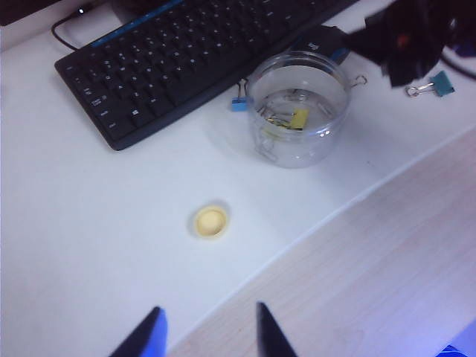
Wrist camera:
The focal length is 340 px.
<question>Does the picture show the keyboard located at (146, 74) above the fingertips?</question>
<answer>yes</answer>
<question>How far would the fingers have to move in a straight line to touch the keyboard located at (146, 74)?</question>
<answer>354 millimetres</answer>
